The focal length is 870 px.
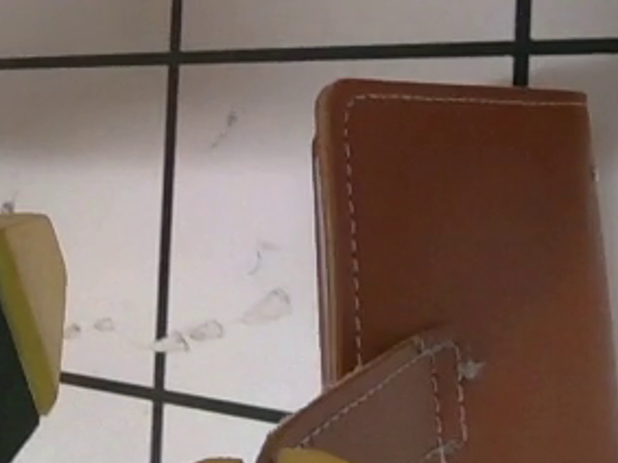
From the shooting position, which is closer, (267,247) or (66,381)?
(267,247)

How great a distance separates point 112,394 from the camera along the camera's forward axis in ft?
0.864

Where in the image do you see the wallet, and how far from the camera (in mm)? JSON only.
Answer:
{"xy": [472, 269], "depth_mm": 144}

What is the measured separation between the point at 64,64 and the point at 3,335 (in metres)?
0.149

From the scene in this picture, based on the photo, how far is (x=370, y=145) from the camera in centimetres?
13.4

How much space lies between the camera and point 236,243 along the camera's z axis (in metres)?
0.245

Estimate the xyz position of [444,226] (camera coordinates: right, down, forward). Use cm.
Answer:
(2.2, -0.1, 14.2)

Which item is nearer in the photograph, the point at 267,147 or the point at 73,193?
the point at 267,147

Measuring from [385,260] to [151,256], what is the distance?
0.137 metres

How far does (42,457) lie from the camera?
27.5 cm

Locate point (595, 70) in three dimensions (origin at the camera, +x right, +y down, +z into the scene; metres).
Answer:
(0.067, -0.038, 0.207)

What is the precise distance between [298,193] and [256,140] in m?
0.020

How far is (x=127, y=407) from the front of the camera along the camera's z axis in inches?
10.28

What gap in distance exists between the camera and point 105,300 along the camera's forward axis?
26.3cm

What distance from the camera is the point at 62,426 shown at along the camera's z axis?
0.272 meters

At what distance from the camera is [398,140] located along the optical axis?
138mm

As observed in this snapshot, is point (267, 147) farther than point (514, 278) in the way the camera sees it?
Yes

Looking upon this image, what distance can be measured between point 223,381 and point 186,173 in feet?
0.199
